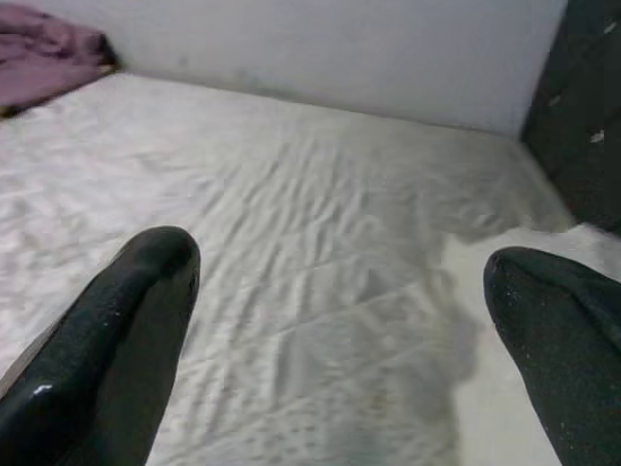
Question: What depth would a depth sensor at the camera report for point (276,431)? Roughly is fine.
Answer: 0.47 m

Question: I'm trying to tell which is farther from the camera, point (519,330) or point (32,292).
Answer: Point (32,292)

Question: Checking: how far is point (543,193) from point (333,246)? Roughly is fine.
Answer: 0.56 m

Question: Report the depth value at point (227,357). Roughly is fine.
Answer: 0.55 m

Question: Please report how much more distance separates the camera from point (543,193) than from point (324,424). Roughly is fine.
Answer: 0.54 m

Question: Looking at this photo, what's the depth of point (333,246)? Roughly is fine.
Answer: 0.77 m

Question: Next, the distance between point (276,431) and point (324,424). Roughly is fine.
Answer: 0.05 m

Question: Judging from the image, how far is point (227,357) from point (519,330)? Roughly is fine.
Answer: 0.49 m

